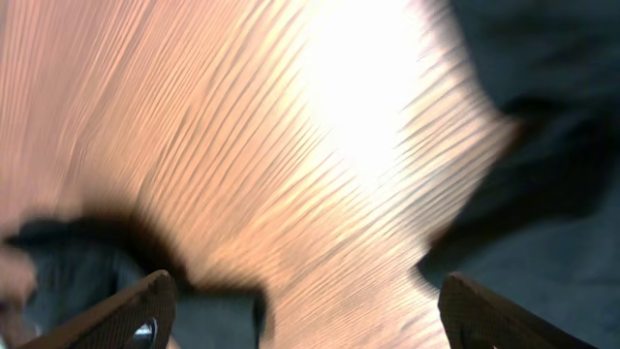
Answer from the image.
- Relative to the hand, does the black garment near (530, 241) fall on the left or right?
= right
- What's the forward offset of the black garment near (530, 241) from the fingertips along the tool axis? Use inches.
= 3.6
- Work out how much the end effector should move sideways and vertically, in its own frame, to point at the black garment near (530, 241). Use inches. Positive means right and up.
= [5.6, -2.0]
